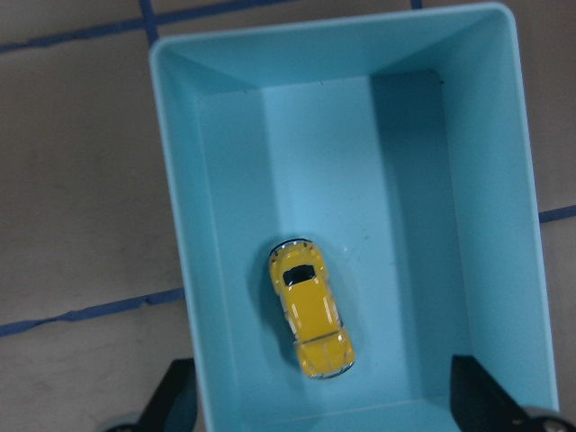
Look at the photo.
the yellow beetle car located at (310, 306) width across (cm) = 4.2
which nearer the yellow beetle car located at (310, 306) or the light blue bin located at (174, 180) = light blue bin
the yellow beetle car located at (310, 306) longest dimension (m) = 0.119
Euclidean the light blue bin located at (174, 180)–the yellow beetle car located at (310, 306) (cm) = 14.8
